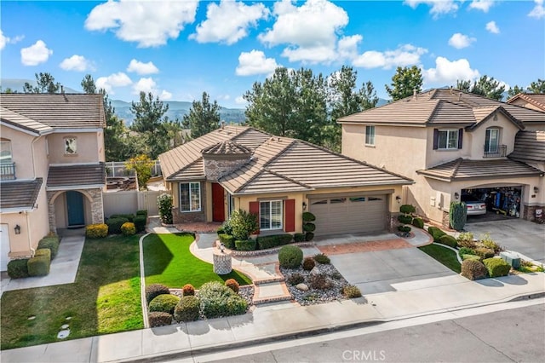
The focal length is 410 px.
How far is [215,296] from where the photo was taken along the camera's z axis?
13.3m

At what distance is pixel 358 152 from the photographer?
31.1 metres

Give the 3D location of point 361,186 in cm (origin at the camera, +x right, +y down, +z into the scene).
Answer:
(438, 23, 1992)

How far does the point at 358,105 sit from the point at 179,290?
30.1 meters

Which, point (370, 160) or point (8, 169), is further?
point (370, 160)

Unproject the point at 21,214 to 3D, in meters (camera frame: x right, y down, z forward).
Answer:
(-10.06, 1.32, 16.25)

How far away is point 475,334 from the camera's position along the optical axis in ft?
40.2

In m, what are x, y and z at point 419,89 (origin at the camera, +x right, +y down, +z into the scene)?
(16.60, -10.44, 45.78)

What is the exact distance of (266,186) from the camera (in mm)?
18719

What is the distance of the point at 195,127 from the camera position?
44.2 meters

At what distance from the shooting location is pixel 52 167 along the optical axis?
2159 cm

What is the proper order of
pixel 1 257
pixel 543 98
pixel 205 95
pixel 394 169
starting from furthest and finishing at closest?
pixel 205 95 → pixel 543 98 → pixel 394 169 → pixel 1 257

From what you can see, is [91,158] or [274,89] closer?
[91,158]

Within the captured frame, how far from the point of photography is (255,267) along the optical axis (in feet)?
54.8

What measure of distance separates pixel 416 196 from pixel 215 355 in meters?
17.9

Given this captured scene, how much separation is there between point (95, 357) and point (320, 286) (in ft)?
25.4

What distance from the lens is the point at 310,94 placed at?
124ft

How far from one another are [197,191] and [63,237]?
7215mm

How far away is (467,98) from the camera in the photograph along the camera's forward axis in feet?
95.4

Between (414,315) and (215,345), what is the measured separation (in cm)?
653

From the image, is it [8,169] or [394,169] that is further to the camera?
[394,169]

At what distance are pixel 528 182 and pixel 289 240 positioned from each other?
15380 millimetres

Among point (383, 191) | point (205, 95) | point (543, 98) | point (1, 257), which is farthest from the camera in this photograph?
point (205, 95)
